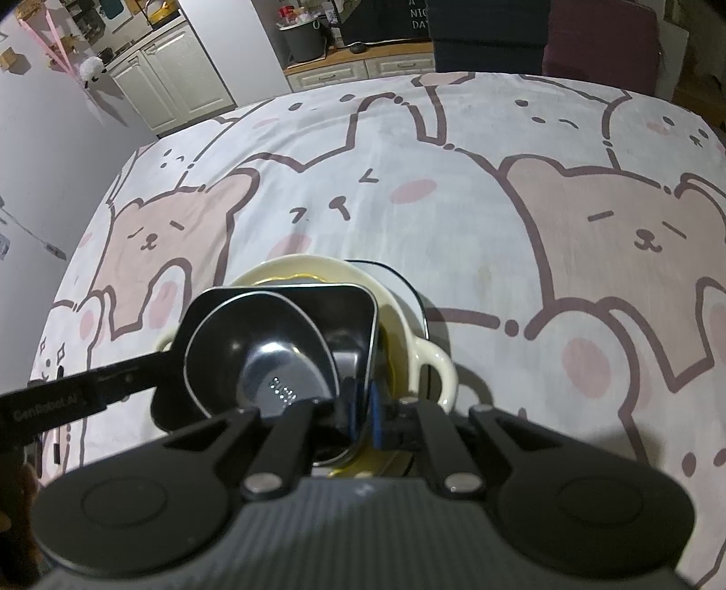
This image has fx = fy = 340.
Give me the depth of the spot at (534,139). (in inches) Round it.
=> 13 inches
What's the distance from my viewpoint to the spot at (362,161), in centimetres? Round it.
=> 38 centimetres
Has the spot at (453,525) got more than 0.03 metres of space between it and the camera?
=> Yes
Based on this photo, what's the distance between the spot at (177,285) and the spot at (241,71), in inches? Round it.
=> 83 inches
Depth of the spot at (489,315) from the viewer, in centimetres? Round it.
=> 26 centimetres
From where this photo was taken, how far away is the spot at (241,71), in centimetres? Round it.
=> 170 centimetres
